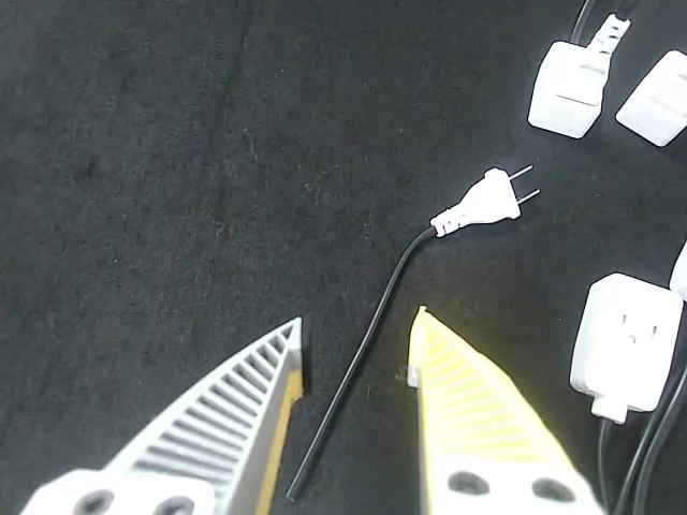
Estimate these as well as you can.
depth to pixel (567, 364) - 20.4 cm
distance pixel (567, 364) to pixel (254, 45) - 21.8 cm
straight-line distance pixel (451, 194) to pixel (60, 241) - 17.7 cm
